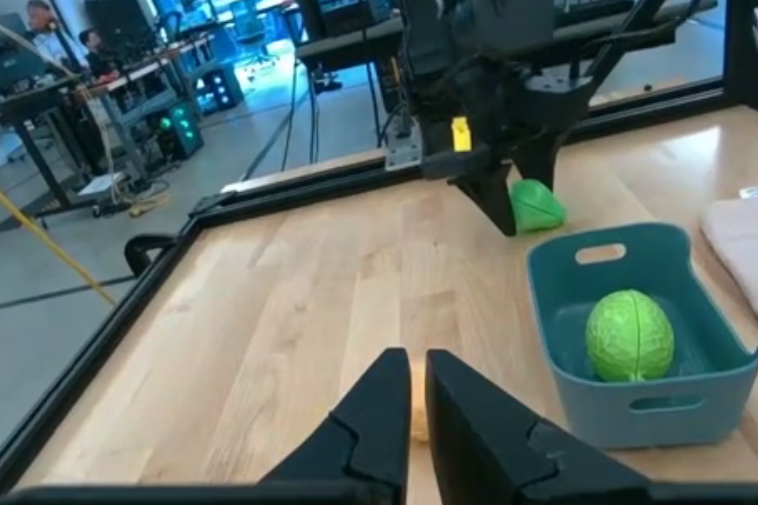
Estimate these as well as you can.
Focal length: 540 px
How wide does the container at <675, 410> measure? 10.5 cm.
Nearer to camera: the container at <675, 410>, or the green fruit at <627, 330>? The container.
